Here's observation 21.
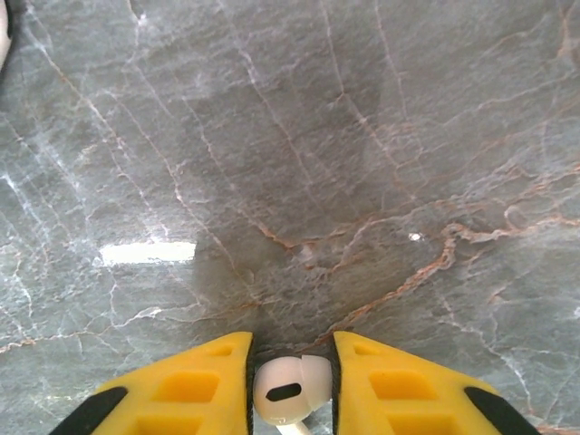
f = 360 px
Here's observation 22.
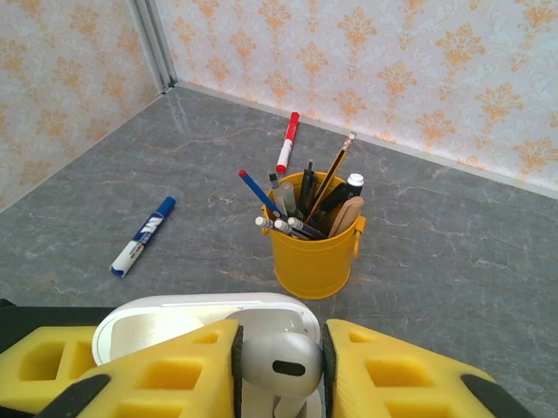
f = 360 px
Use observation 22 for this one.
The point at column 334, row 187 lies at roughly 36.7 cm from the camera.
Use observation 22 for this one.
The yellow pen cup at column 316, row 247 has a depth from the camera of 32.8 cm.
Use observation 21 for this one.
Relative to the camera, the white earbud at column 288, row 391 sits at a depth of 8.2 cm.
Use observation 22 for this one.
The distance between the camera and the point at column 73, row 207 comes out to 52.9 cm.
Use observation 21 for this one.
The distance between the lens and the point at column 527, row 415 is 9.7 cm.
